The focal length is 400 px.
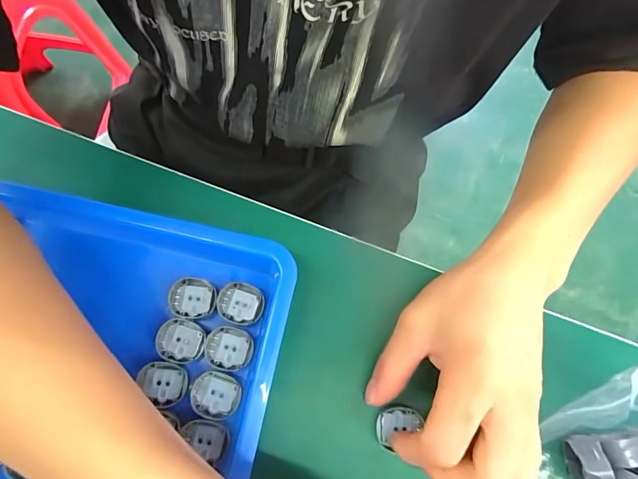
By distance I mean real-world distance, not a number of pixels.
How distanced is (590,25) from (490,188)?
0.905 metres

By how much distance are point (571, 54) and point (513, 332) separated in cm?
19.2

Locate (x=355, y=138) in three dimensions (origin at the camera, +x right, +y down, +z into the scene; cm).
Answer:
(2.6, -7.2, 28.5)

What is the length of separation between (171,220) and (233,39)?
0.387ft

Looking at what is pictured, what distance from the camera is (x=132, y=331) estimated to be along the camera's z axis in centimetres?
23.8

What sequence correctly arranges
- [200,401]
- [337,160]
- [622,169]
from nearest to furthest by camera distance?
[200,401] → [622,169] → [337,160]

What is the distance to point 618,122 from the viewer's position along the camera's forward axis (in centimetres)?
25.4

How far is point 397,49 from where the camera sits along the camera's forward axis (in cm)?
23.7

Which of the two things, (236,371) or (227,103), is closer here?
(236,371)

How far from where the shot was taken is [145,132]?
0.394 meters

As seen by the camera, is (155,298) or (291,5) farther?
(155,298)

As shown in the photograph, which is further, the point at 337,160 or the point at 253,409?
the point at 337,160

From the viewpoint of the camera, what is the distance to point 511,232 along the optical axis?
0.762 ft

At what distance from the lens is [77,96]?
116.2 centimetres

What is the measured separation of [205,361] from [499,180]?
1051 millimetres

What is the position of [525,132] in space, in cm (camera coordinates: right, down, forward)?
(56.4, -29.3, 109.8)

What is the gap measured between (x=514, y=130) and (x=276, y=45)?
3.492 feet

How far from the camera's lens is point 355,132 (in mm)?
281

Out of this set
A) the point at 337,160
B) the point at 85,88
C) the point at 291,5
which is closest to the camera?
the point at 291,5

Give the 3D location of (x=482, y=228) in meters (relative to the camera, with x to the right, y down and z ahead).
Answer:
(0.427, -0.029, 1.047)

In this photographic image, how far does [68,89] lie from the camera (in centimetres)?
114.6

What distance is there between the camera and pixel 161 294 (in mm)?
248

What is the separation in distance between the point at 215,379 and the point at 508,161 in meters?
1.084
